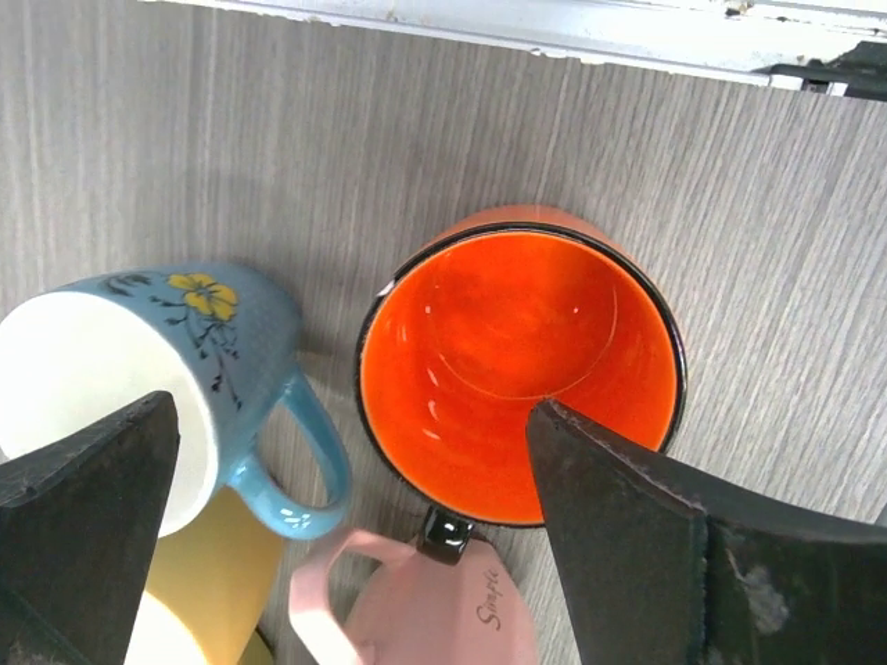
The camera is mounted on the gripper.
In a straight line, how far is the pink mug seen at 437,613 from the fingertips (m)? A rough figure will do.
0.11 meters
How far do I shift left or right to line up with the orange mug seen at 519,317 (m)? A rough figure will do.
Right by 0.06 meters
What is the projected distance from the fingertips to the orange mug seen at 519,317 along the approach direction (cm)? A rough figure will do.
8 centimeters
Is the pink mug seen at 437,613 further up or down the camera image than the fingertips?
Down
